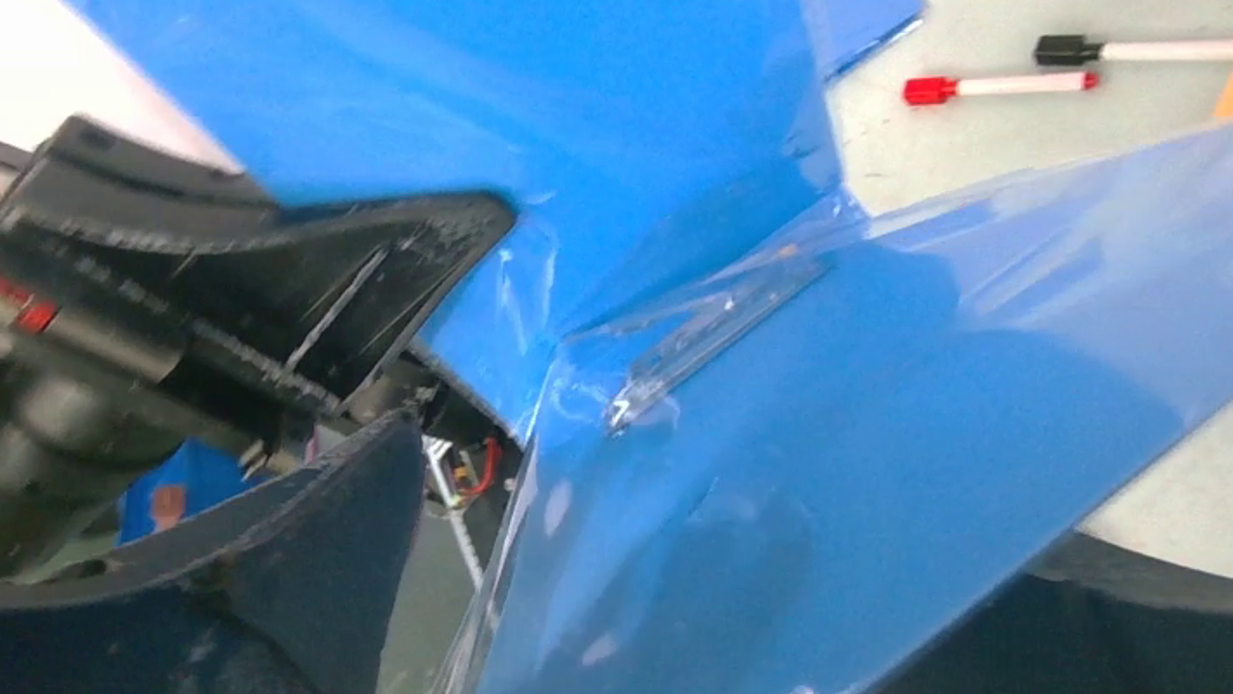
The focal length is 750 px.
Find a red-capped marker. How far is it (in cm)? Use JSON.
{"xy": [928, 91], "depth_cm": 44.8}
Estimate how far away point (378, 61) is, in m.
0.190
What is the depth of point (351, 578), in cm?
10.3
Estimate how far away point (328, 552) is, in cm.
9.5
